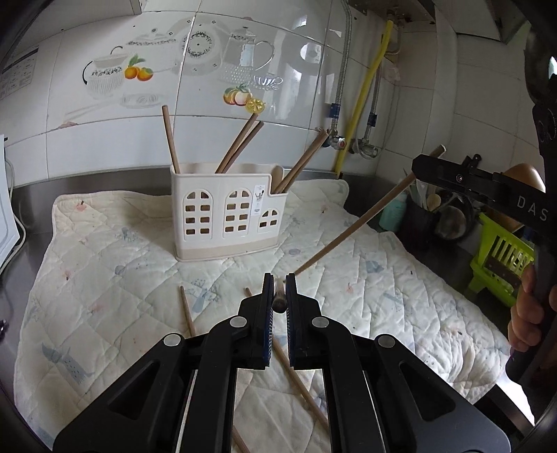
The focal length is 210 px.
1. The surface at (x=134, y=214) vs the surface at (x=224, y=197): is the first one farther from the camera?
Yep
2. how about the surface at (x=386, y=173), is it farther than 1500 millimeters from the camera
Nope
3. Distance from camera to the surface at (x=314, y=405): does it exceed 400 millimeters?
Nope
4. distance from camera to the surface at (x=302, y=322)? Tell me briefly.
Depth: 82 millimeters.
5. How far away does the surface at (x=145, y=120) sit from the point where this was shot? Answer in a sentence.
The camera is 333 millimeters from the surface at (x=145, y=120).
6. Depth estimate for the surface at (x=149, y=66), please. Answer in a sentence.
The depth is 277 millimeters.
